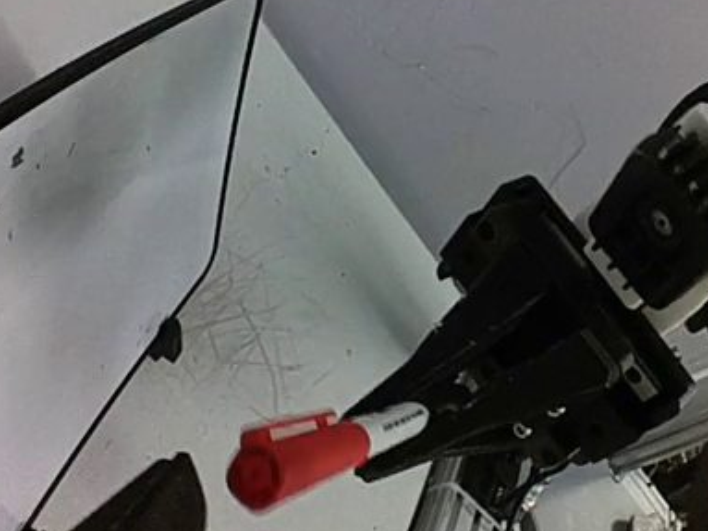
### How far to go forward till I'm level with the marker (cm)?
0.8

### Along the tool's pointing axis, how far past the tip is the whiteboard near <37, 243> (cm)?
10.1

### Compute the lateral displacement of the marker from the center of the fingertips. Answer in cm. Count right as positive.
-2.8

